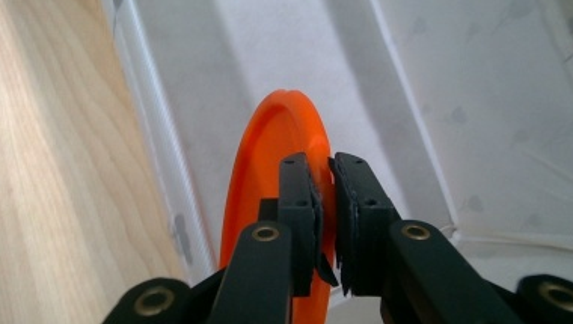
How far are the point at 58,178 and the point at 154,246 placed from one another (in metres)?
0.094

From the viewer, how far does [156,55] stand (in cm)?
30.6

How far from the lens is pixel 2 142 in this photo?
0.854 ft

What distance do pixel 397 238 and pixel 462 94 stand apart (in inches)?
11.78

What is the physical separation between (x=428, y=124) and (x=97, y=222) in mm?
339

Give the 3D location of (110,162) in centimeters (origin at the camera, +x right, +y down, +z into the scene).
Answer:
(-14.8, 0.0, 27.9)

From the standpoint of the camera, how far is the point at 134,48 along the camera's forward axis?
0.115 m

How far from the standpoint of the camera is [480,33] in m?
0.281

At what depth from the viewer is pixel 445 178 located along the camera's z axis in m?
0.361

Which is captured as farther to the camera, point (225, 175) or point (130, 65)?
point (225, 175)

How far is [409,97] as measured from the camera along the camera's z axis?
0.371 m

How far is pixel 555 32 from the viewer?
0.748 feet

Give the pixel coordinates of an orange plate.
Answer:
(272, 174)

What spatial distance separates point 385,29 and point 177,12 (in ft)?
0.752

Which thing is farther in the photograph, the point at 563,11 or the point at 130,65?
the point at 563,11

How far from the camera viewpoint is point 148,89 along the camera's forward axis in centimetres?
11.3

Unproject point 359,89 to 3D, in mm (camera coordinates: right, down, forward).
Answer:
(80, -79, 357)
